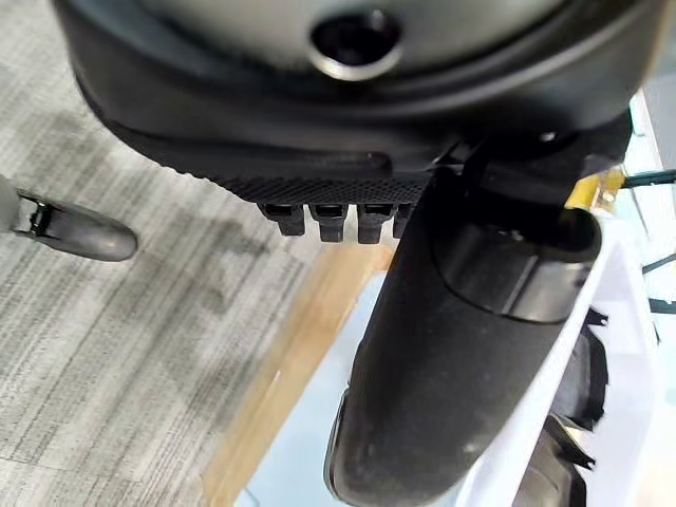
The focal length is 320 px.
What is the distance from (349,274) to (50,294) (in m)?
0.436

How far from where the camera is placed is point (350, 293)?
524mm

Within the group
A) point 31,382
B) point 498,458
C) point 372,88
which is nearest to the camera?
point 372,88

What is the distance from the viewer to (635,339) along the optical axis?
40.8 centimetres

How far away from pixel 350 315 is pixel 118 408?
0.389m

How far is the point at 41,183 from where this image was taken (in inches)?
17.01

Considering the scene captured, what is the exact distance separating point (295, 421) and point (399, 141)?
47.2 cm

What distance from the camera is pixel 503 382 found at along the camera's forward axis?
70 millimetres

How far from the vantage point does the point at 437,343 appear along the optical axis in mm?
68

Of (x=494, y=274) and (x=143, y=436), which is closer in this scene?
(x=494, y=274)

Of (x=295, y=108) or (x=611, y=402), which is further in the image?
(x=611, y=402)

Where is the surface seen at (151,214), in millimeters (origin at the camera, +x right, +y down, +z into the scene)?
(-317, -84, 503)

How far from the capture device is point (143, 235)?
49.9cm

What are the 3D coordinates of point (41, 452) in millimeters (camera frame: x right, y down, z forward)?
(-452, 267, 454)

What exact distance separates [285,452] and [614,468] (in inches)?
18.36

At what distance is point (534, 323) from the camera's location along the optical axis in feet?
0.208

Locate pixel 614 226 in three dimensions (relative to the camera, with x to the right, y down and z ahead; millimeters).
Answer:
(226, -36, 276)

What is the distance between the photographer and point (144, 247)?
1.644 ft

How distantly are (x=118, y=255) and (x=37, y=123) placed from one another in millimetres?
201

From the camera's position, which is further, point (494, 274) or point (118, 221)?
point (118, 221)

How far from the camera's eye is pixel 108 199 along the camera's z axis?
0.474 m

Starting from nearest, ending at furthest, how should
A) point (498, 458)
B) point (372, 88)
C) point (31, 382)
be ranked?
point (372, 88) < point (498, 458) < point (31, 382)

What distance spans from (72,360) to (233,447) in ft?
0.918
